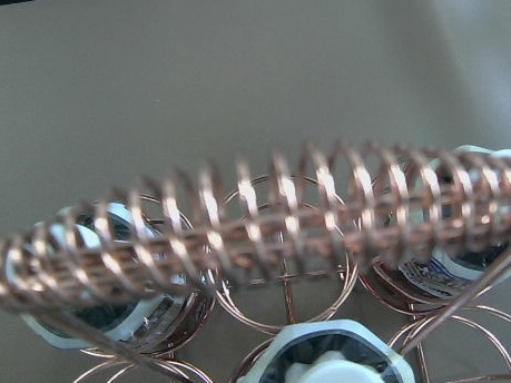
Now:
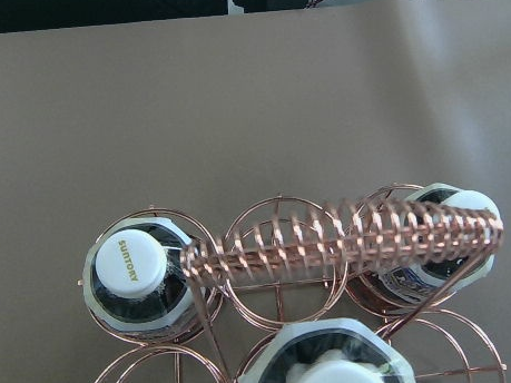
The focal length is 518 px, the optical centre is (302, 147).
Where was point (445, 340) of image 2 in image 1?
[487, 340]
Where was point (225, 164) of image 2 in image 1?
[222, 141]
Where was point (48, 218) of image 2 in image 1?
[25, 211]
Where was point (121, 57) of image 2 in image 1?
[104, 28]
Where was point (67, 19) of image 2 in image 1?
out of view
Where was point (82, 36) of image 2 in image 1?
[61, 7]
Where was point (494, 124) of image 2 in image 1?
out of view
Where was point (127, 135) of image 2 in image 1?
[111, 114]
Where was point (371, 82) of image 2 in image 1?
[387, 41]
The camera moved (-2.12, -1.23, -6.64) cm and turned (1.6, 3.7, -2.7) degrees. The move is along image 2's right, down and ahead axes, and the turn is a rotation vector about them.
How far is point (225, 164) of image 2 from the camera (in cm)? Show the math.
In image 1: (222, 141)
Lens distortion: small
With the camera's turn undone = (222, 141) rotated by (-1.6, -3.7, 2.7) degrees = (187, 151)
Parallax in x = 187 − 225 = -38 px
Pixels from centre = 187 − 302 = -115 px
Depth = (focal length × move right − pixels from centre × move ahead) / parallax = (518 × (-2.12) − (-115) × (-6.64)) / (-38) = (-1098.16 − 763.6) / (-38) = -1861.76 / (-38) = 49.0 cm
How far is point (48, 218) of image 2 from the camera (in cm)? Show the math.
In image 1: (25, 211)
Lens distortion: small
With the camera's turn undone = (25, 211) rotated by (-1.6, -3.7, 2.7) degrees = (-24, 214)
Parallax in x = -24 − 48 = -72 px
Pixels from centre = -24 − 302 = -326 px
Depth = (focal length × move right − pixels from centre × move ahead) / parallax = (518 × (-2.12) − (-326) × (-6.64)) / (-72) = (-1098.16 − 2164.64) / (-72) = -3262.8 / (-72) = 45.3 cm
